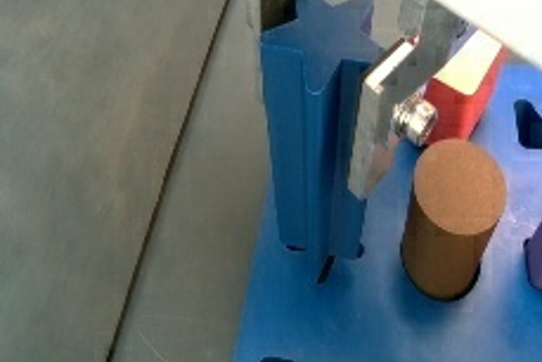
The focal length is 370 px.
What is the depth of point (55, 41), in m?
0.279
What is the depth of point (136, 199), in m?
0.295
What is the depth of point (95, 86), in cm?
29.2
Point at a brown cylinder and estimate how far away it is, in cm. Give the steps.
Position in the image: (457, 192)
Edge pixels: (407, 212), (493, 227)
Span in pixels = sqrt((493 - 407)^2 + (227 - 212)^2) = 87 px
Real span ≈ 3.8 cm
Distance from the camera = focal length * real span / span in pixels = 370 * 3.8 / 87 = 16.2 cm
